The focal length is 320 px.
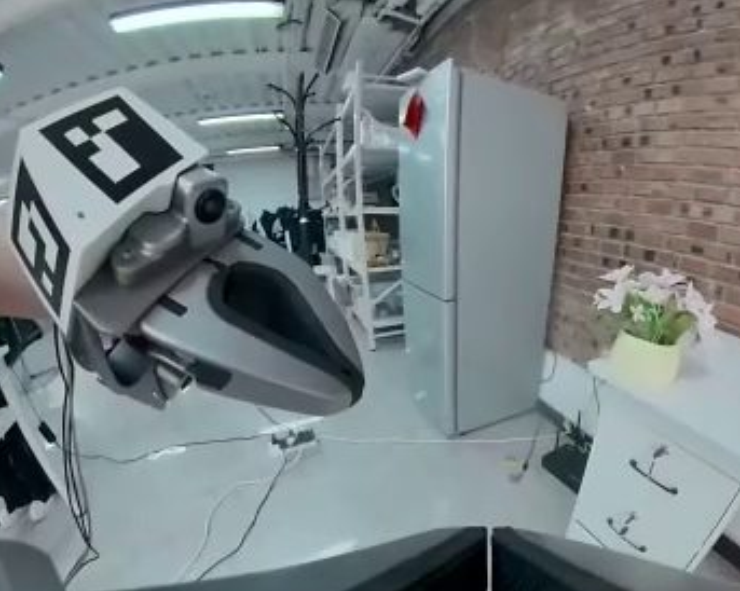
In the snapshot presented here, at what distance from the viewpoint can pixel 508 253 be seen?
1.272 meters

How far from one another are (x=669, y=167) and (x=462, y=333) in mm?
1015

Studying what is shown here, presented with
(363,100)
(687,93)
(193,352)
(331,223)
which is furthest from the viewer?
(331,223)

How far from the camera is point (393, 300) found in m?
2.694

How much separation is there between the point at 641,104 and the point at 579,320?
943 mm

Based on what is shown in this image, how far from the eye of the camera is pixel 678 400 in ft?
1.168

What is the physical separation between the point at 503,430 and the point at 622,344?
1149 millimetres

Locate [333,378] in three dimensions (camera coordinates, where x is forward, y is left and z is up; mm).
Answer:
(166, 19, -41)

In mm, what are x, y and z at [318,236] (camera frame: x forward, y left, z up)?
(5448, 816, 923)

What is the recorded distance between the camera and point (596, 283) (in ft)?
3.809

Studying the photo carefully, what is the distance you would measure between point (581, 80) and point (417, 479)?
188.2 centimetres

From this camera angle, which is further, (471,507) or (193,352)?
(471,507)

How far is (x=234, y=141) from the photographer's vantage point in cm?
648.9

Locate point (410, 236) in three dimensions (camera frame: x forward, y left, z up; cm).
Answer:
(152.4, -17.7, 27.2)

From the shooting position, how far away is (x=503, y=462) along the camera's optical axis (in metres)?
1.212

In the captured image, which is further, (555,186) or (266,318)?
(555,186)

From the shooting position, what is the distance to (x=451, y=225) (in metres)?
1.195

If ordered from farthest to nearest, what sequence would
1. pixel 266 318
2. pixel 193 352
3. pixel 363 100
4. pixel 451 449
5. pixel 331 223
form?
pixel 331 223 > pixel 363 100 > pixel 451 449 > pixel 266 318 > pixel 193 352

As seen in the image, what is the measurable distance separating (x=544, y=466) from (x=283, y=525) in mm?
1096

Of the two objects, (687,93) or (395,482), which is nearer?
(687,93)

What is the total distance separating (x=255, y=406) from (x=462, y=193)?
1.661 metres

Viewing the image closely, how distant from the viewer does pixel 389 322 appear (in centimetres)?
264.3

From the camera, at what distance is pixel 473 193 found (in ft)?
3.883
